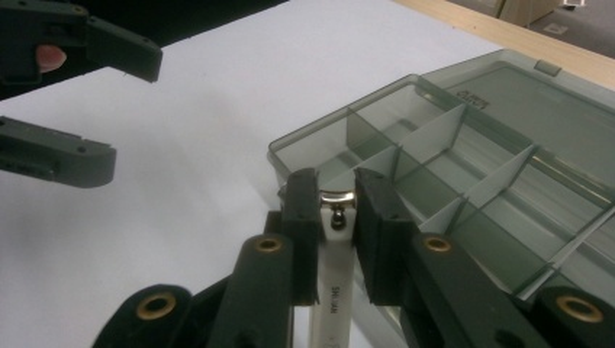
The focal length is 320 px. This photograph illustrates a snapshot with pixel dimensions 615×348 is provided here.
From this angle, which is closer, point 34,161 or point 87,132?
point 34,161

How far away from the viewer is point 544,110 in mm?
256

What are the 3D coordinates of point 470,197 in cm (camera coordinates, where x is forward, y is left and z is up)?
(17.4, -9.1, -1.3)

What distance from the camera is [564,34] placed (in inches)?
61.88

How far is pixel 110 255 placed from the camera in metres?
0.200

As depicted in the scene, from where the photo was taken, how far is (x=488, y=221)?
0.153 m

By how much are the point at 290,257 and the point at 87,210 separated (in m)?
0.221

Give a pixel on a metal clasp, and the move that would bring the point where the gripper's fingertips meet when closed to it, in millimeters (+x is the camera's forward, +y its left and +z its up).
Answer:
(334,218), offset (-22, 1, -6)

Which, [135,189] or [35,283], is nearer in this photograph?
[35,283]

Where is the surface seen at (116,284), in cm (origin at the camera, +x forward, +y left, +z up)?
(18.7, 11.4, -6.6)

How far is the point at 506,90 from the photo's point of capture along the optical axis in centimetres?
27.1

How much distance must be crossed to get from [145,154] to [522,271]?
0.863 ft

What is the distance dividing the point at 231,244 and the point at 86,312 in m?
0.088

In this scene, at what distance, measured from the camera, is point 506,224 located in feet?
0.642

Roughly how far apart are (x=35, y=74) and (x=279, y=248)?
193mm

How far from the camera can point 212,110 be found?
286 mm

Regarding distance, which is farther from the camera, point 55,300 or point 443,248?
point 55,300

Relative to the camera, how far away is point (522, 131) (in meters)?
0.244
